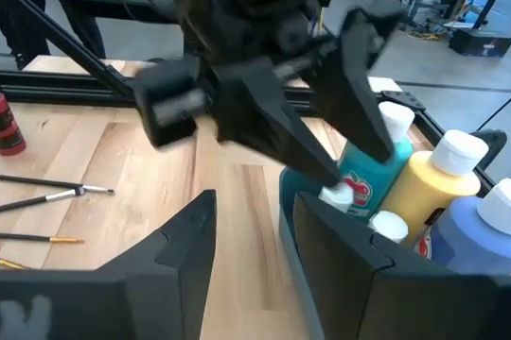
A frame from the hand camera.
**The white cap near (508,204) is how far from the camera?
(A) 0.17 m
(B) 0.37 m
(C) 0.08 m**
A

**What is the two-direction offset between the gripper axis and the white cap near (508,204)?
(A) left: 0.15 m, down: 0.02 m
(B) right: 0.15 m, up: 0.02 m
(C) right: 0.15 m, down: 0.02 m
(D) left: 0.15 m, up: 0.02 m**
C

